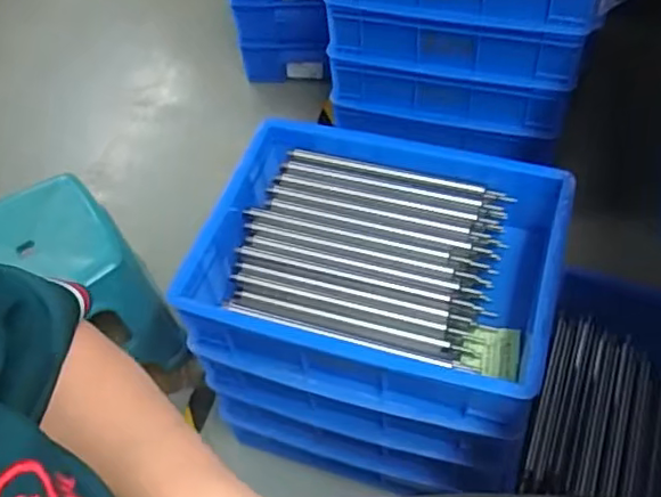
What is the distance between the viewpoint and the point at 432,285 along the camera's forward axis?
0.76m

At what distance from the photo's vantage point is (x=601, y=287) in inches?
41.57

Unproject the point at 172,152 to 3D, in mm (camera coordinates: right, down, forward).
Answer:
(-342, -209, 1474)

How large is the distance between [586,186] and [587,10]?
1.712 ft

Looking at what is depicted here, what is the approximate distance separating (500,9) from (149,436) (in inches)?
33.08

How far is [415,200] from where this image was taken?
0.83 meters

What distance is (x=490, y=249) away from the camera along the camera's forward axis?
0.82 metres

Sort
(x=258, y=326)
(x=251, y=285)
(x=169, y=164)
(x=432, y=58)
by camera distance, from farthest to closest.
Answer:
(x=169, y=164) > (x=432, y=58) > (x=251, y=285) > (x=258, y=326)

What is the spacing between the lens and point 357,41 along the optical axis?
1.09 metres

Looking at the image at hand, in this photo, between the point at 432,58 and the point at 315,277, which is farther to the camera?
the point at 432,58

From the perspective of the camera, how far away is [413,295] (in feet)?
2.49

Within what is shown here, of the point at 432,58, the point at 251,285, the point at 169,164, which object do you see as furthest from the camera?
the point at 169,164

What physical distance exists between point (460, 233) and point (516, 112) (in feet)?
1.30

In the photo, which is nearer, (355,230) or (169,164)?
(355,230)

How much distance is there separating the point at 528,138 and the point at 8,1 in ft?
4.97

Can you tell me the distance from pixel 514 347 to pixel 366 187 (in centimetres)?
26.1

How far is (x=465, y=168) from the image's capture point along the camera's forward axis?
828 mm

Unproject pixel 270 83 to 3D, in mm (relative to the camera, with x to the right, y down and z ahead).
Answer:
(-135, -371, 1532)

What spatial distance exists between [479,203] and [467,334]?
6.18 inches

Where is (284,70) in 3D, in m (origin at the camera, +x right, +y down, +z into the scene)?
(-0.102, -0.395, 1.505)

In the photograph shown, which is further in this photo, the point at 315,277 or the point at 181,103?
the point at 181,103

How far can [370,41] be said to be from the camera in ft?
3.54

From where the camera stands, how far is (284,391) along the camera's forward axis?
2.715ft
